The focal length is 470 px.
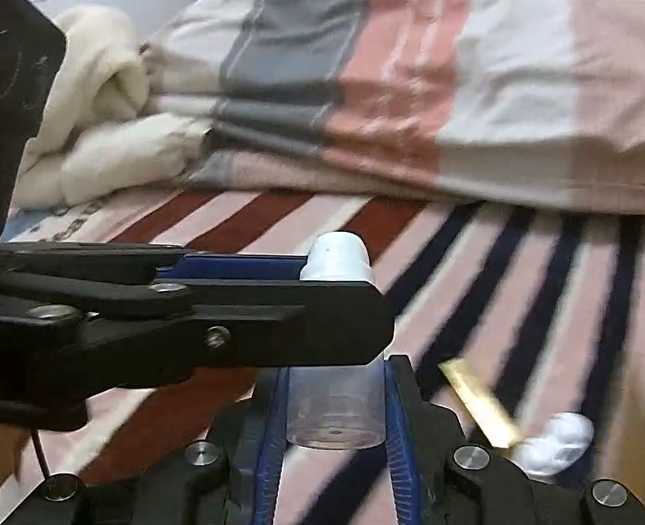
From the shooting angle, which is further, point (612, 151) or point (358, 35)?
point (358, 35)

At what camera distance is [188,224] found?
2.021ft

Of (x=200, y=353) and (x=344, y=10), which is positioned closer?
(x=200, y=353)

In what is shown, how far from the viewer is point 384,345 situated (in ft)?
0.34

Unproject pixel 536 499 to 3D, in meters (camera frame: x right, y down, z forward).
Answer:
(0.038, 0.043, 0.070)

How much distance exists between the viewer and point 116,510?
0.225 ft

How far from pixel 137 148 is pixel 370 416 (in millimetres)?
660

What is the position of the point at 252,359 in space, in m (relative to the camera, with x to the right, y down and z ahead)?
(-0.014, 0.020, 0.093)

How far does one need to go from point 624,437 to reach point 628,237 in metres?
0.28

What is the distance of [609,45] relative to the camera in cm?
45.3

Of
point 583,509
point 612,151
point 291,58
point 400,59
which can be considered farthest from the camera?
point 291,58

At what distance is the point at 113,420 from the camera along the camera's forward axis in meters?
0.36

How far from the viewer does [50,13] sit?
5.800ft

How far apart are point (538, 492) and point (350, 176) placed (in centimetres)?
56.4

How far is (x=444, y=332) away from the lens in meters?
0.41

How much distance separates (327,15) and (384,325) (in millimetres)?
673

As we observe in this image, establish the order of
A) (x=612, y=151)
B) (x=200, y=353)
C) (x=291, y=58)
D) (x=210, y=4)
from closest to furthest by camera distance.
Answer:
1. (x=200, y=353)
2. (x=612, y=151)
3. (x=291, y=58)
4. (x=210, y=4)

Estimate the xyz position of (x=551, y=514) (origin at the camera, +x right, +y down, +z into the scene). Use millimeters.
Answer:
(39, 44, 65)

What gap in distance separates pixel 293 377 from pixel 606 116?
0.48m

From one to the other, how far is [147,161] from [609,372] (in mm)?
657

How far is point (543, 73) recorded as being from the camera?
0.47m

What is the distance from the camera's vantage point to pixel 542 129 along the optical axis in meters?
0.47

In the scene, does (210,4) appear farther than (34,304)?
Yes
